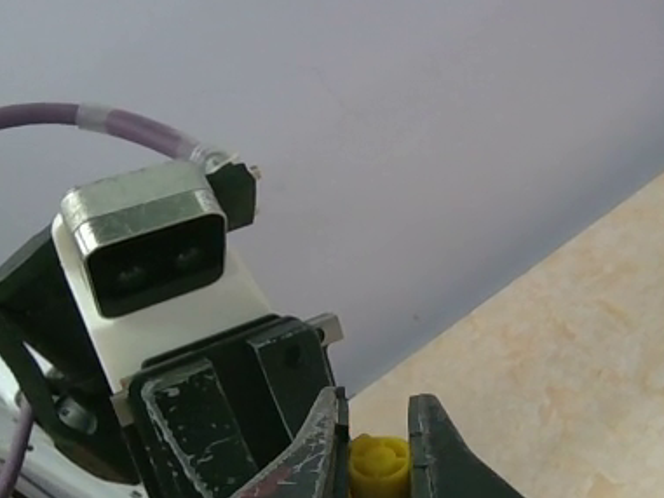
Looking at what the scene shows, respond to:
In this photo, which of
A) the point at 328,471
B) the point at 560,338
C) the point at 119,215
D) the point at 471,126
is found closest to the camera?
the point at 328,471

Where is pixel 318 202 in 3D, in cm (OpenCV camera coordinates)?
(-1.4, -5.2, 80.8)

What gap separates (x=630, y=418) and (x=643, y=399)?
2.3 centimetres

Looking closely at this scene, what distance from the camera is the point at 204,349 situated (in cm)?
22.3

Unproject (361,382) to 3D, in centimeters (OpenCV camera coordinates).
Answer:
(4.0, 17.9, 90.9)

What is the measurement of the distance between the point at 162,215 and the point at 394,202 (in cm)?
64.2

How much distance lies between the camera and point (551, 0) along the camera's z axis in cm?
78.7

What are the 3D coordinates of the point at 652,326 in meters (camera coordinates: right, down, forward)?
(0.318, 0.076, 0.644)

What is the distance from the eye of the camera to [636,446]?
1.808ft

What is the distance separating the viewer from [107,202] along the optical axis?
0.659 feet

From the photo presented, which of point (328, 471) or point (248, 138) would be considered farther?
point (248, 138)

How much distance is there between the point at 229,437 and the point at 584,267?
0.651m

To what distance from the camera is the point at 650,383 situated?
59.2 centimetres

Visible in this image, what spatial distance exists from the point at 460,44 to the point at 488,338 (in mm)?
336

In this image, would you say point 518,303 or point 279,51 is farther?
point 518,303

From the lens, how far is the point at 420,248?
0.858 m

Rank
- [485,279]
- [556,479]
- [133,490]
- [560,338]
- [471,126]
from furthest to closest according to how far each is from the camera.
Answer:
[485,279] → [471,126] → [560,338] → [556,479] → [133,490]

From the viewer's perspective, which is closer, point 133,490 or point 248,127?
point 133,490

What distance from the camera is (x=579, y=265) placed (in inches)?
30.65

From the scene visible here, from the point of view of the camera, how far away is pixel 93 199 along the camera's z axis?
20.2cm

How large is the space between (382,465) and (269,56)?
66.7 cm

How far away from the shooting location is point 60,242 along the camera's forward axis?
0.218m

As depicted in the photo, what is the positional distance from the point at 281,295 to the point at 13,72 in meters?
0.357
